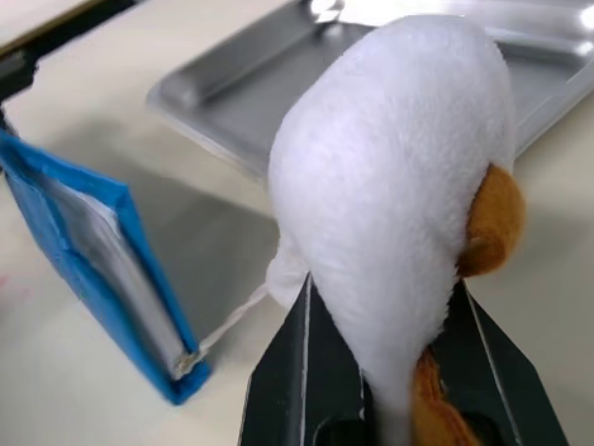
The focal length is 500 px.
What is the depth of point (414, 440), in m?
0.061
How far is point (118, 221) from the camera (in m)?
0.147
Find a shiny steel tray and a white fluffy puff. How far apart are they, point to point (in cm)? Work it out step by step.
Shiny steel tray: at (564, 42), depth ~ 28.3 cm
White fluffy puff: at (386, 148), depth ~ 6.3 cm
Gap across the image ~ 16.4 cm
Depth gap = 28.3 - 6.3 = 22.0 cm
Distance = sqrt(gap across the image**2 + depth gap**2) = sqrt(16.4**2 + 22.0**2) = 27.4 cm
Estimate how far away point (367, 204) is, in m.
0.062
